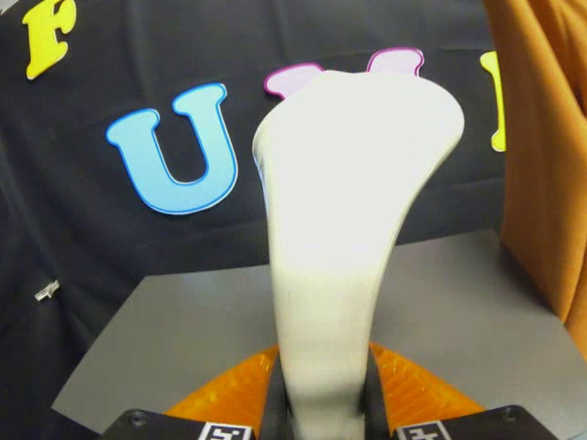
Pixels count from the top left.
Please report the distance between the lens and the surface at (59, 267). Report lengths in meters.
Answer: 0.839 meters
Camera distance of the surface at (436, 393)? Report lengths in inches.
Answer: 3.4 inches
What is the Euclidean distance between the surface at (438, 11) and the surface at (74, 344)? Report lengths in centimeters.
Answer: 150.6 centimeters
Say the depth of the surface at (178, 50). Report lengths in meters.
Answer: 0.558 meters
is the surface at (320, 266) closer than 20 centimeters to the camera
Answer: yes
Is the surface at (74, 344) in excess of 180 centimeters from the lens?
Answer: no
